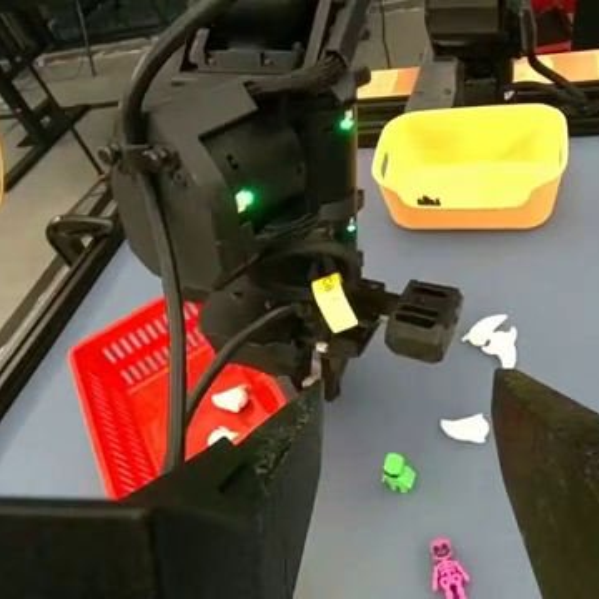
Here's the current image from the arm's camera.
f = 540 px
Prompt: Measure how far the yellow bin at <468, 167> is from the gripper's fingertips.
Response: Around 44.3 centimeters, I'd say.

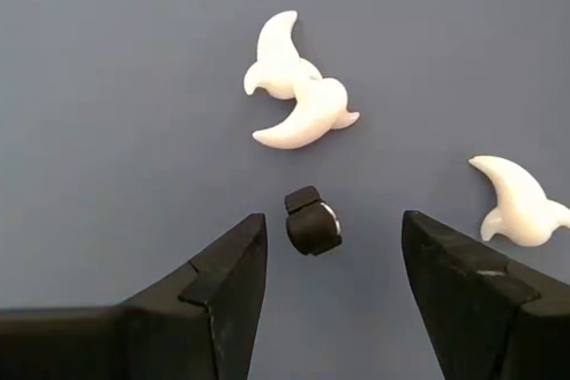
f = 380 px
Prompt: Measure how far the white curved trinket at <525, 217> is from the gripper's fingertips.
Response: Around 6.1 centimeters, I'd say.

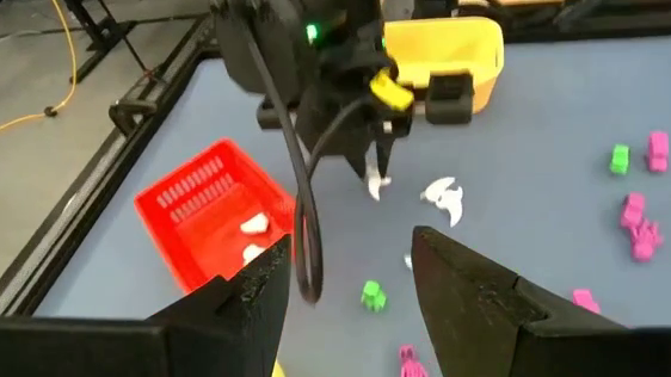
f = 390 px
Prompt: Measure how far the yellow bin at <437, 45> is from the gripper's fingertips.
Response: Around 43.1 centimeters, I'd say.

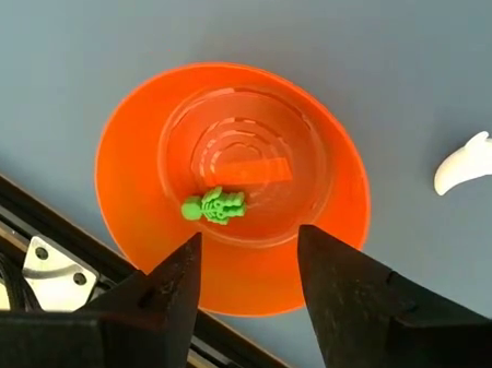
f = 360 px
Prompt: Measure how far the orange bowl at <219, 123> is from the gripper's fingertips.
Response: Around 8.5 centimeters, I'd say.

